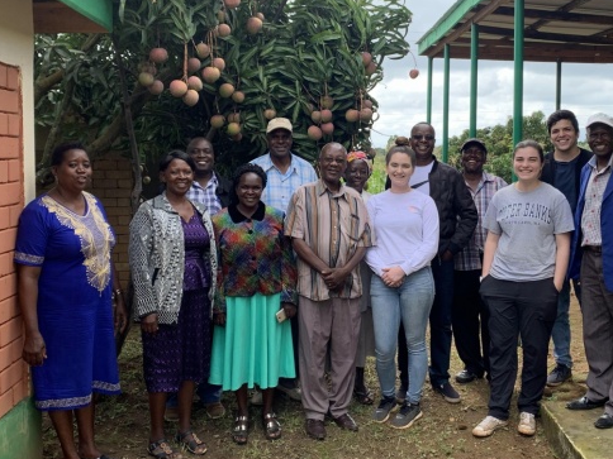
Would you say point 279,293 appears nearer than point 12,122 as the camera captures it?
No

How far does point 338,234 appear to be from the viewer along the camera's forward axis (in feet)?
13.0

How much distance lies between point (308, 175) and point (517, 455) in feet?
7.03

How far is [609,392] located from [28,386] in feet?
10.1

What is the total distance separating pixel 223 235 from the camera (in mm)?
3923

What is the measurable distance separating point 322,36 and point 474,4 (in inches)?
104

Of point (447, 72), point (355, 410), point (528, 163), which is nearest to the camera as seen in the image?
point (528, 163)

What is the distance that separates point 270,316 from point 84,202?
1.23 meters

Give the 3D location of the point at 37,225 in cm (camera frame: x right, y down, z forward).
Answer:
(-122, -2, 325)

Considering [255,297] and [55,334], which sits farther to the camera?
[255,297]

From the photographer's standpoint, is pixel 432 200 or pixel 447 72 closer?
pixel 432 200

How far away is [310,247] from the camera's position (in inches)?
156

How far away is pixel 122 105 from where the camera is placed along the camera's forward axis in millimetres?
5159

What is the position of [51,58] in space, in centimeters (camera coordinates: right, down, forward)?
(-185, -125, 514)

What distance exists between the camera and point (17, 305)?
11.2 feet

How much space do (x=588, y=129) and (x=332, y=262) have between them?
5.35ft

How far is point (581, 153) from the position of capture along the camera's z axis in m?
4.37

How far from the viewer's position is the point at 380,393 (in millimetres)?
4604

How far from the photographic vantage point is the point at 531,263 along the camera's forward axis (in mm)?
3885

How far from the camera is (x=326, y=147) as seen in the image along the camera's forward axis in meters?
3.93

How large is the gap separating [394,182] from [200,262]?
124 centimetres

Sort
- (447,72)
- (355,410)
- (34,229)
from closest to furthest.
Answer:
(34,229) < (355,410) < (447,72)

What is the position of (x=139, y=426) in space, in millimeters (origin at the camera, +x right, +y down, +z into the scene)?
(-996, 1186, 4318)
